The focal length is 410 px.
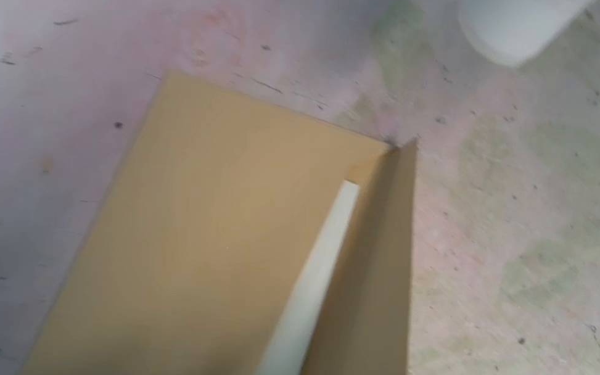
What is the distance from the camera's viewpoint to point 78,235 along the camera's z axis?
0.575 feet

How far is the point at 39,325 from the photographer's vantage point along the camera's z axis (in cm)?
16.5

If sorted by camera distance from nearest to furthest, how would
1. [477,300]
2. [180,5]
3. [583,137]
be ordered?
1. [477,300]
2. [583,137]
3. [180,5]

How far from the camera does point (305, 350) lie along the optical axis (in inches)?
6.26

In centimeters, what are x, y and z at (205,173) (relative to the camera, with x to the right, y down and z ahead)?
(-4.1, -0.5, 18.1)

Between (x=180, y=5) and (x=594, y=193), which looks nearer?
(x=594, y=193)

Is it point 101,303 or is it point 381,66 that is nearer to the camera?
point 101,303

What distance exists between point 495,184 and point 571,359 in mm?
71

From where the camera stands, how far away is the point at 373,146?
184 millimetres

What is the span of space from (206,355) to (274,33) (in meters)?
0.138

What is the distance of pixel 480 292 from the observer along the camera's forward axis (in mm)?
165

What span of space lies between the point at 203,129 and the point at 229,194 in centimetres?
3.2

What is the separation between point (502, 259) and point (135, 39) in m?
0.191

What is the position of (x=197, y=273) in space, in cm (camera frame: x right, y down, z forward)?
(-4.1, 3.3, 16.8)

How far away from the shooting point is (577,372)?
15.6cm

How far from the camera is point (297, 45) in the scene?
0.201 m

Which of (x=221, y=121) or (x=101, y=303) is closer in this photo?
(x=101, y=303)

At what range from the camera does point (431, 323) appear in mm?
162

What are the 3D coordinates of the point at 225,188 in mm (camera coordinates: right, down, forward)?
(-32, 1, 179)

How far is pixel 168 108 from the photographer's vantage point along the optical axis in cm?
19.2

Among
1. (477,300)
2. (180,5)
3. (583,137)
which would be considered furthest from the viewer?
(180,5)

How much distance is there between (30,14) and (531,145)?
9.63 inches

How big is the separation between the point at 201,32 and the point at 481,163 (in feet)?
0.471
